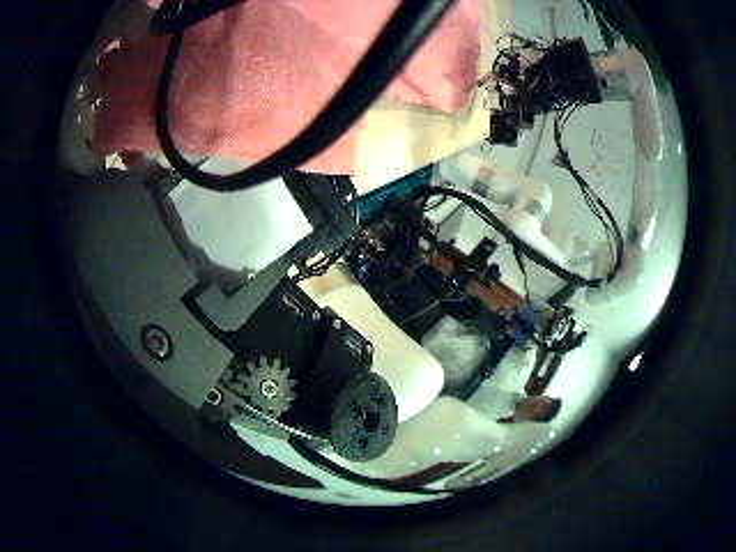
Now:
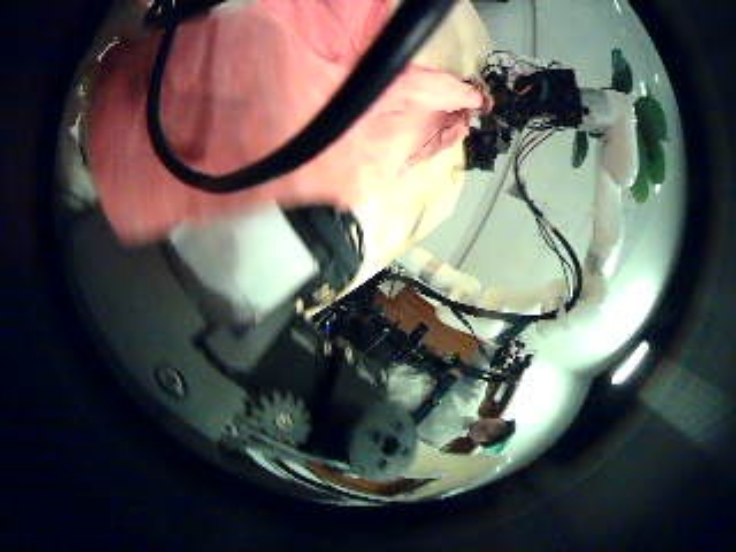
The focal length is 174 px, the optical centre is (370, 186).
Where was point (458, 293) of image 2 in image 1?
[526, 199]
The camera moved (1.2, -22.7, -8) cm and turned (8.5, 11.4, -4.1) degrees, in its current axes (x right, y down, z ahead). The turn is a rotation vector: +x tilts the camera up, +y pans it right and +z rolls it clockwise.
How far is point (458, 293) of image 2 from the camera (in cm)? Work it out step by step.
In image 1: (526, 199)
Lens distortion: too large to triangulate
Depth ~ 44.6 cm
